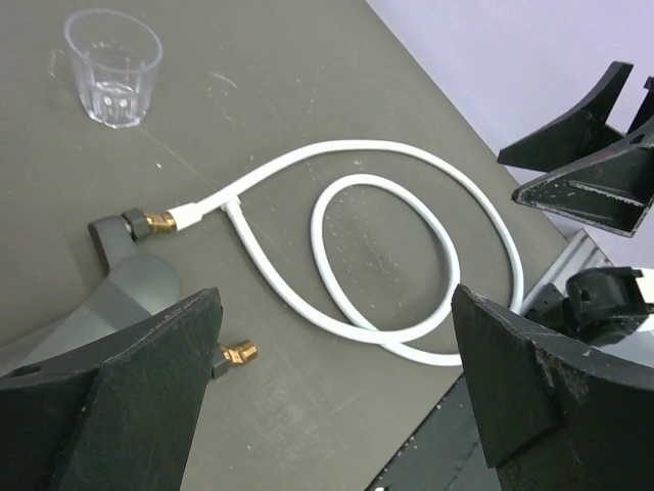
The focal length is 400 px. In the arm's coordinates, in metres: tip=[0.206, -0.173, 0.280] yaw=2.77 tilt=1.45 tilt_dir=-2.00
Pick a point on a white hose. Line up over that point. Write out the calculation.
White hose: pixel (362, 331)
Where the gripper would land: (213, 413)
Offset right in the image ≈ 0.144 m
Offset up in the image ≈ 0.091 m
Image right, in the arm's axes = (cos(yaw), sin(yaw)) = (cos(2.77), sin(2.77)) = (-0.932, 0.363)
Image up, in the arm's axes = (-sin(yaw), cos(yaw)) = (-0.363, -0.932)
Move = offset right × image right + offset up × image up = 0.144 × (-0.932, 0.363) + 0.091 × (-0.363, -0.932) = (-0.167, -0.033) m
Goal = tip + move = (0.206, -0.173) + (-0.167, -0.033) = (0.039, -0.206) m
Length of the move = √((-0.167)² + (-0.033)²) = 0.170 m
Lined up already (within 0.02 m)? 0.170 ≥ 0.02, so no
